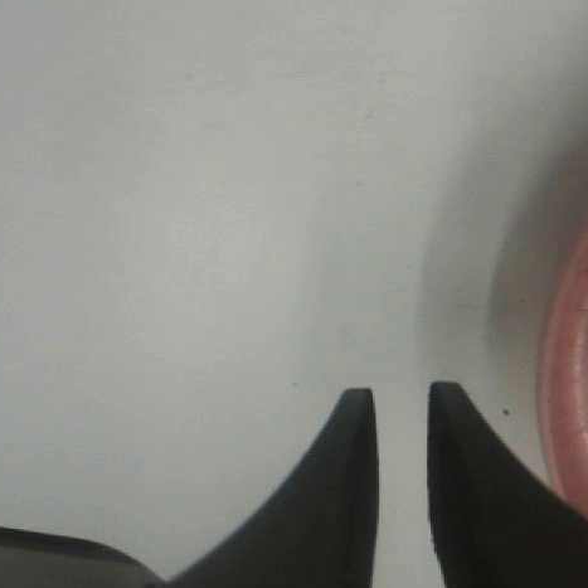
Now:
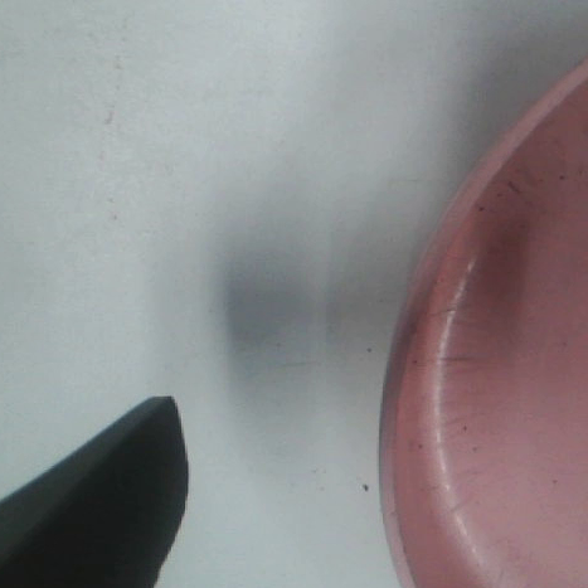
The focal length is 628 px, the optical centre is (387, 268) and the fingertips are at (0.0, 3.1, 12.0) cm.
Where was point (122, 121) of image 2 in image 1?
[377, 117]
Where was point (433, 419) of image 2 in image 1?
[576, 359]
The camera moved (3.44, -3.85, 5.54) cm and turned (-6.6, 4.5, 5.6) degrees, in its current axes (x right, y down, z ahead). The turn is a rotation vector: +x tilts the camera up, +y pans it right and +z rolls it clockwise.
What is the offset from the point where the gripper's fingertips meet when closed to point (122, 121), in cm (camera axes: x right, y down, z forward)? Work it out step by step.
Same point in image 1: (377, 117)
Lens distortion: small
Corrected for the turn = (377, 117) rotated by (6.6, -4.5, -5.6) degrees = (307, 41)
Parallax in x = 307 - 122 = 185 px
Pixels from centre = 307 - 387 = -80 px
Depth = (focal length * move right - pixels from centre * move ahead) / parallax = (628 * 3.44 - (-80) * 5.54) / 185 = (2160.32 - (-443.2)) / 185 = 2603.52 / 185 = 14.1 cm
Right of the camera = (x - centre x) * depth / focal length = (122 - 387) * 14.1 / 628 = -5.9 cm
Down from the camera = (y - centre y) * depth / focal length = (121 - 268) * 14.1 / 628 = -3.3 cm
From the fingertips = (right, down, depth) - fingertips = (-5.9, -3.3, 14.1) - (0.0, 3.1, 12.0) = (-5.9, -6.4, 2.1) cm
Between the fingers? no
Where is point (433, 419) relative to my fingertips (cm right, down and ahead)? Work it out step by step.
Same point in image 1: (576, 359)
Lens distortion: small
Corrected for the turn = (576, 359) rotated by (6.6, -4.5, -5.6) degrees = (526, 269)
Parallax in y = 269 - 419 = -150 px
Pixels from centre = 269 - 268 = 1 px
Depth = (focal length * move down - pixels from centre * move ahead) / parallax = (628 * (-3.85) - 1 * 5.54) / (-150) = (-2417.8 - 5.54) / (-150) = -2423.34 / (-150) = 16.2 cm
Right of the camera = (x - centre x) * depth / focal length = (433 - 387) * 16.2 / 628 = 1.2 cm
Down from the camera = (y - centre y) * depth / focal length = (419 - 268) * 16.2 / 628 = 3.9 cm
From the fingertips = (right, down, depth) - fingertips = (1.2, 3.9, 16.2) - (0.0, 3.1, 12.0) = (1.2, 0.8, 4.2) cm
Between the fingers? no
